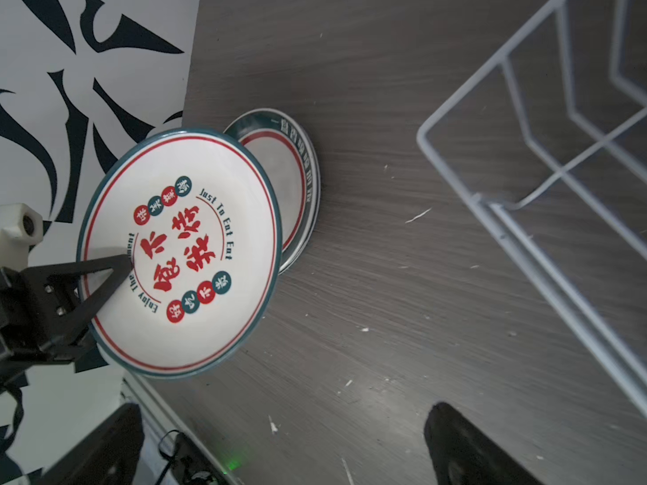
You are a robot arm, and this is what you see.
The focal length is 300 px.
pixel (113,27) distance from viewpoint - 0.45 m
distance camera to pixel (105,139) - 0.47 m
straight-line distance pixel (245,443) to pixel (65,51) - 0.60 m
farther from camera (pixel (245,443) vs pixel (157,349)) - pixel (245,443)
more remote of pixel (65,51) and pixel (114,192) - pixel (65,51)
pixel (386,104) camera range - 0.31 m
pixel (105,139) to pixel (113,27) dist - 0.17 m
